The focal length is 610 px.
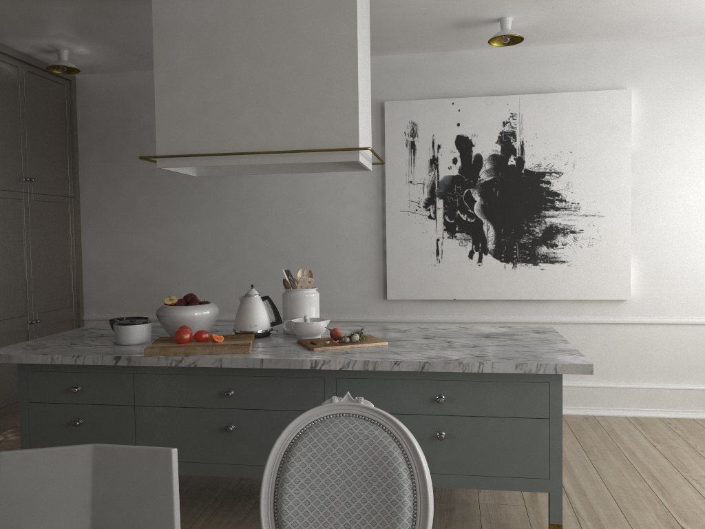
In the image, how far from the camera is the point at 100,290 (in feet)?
14.7

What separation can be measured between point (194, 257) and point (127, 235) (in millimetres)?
534

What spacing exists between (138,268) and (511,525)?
312cm

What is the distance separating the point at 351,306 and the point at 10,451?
302 centimetres

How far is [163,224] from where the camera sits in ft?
14.4

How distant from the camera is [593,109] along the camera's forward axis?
3.84m

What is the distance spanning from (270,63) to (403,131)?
1.61m

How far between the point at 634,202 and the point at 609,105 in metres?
0.63

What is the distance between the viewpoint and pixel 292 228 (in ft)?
13.9

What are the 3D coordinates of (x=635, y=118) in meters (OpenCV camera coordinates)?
(1.78, -0.92, 3.84)

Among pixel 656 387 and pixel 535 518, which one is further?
pixel 656 387

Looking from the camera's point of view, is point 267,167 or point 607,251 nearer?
point 267,167

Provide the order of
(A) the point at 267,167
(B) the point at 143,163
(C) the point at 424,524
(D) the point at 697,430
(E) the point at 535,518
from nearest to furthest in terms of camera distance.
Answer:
(C) the point at 424,524 < (E) the point at 535,518 < (A) the point at 267,167 < (D) the point at 697,430 < (B) the point at 143,163

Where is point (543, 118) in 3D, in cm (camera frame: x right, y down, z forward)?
(122, -93, 389)

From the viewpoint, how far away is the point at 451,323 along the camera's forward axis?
4.08 m

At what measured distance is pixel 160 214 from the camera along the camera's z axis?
4.38m

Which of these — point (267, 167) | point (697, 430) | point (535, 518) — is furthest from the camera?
point (697, 430)

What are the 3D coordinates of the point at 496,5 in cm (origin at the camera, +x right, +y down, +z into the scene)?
(76, -136, 321)

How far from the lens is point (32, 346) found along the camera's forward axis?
2589 millimetres

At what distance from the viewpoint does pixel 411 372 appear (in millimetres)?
2266

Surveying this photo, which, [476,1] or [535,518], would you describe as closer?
[535,518]

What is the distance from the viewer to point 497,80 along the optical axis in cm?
397

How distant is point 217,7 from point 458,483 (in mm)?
2163
